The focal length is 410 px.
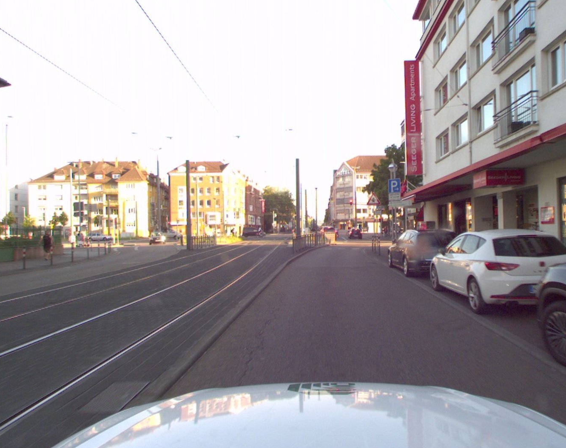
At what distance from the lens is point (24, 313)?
8.07 metres

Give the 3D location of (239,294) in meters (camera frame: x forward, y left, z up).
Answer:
(9.31, 0.91, -1.55)

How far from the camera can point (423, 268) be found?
11.4 m

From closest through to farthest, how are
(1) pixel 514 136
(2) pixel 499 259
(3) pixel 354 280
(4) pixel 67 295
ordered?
(2) pixel 499 259, (4) pixel 67 295, (3) pixel 354 280, (1) pixel 514 136

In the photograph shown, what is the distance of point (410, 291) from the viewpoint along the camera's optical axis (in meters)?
9.74

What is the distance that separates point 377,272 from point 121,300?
8137 millimetres

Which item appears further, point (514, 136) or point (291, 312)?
point (514, 136)

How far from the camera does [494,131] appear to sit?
15.6 m

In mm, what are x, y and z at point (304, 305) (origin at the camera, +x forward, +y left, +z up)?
(8306, -493, -1613)

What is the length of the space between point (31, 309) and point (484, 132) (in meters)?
16.4

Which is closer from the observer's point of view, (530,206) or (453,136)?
(530,206)

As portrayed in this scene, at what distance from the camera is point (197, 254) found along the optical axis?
2536 cm

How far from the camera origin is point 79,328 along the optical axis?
6.55 meters

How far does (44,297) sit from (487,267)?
372 inches

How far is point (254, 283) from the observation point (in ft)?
36.3

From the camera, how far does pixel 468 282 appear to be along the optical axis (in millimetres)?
7335

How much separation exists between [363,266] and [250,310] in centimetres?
925

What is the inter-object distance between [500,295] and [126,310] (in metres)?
6.61

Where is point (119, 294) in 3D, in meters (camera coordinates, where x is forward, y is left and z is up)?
(9.72, 3.65, -1.58)

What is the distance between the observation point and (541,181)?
480 inches

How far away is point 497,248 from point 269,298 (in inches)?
190

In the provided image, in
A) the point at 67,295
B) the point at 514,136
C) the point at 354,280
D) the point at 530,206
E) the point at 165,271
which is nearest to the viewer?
the point at 67,295

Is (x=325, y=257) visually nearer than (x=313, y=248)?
Yes
